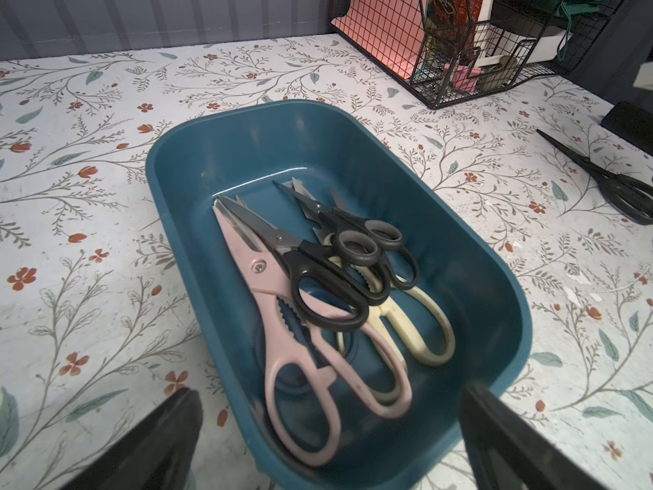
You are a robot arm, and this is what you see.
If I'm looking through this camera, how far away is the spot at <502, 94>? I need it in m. 0.454 m
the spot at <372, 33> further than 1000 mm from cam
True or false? False
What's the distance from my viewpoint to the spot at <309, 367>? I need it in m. 0.159 m
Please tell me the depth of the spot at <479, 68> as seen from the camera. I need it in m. 0.406 m
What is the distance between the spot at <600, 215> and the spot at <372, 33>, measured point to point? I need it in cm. 40.7 cm
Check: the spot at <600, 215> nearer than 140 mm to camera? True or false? False
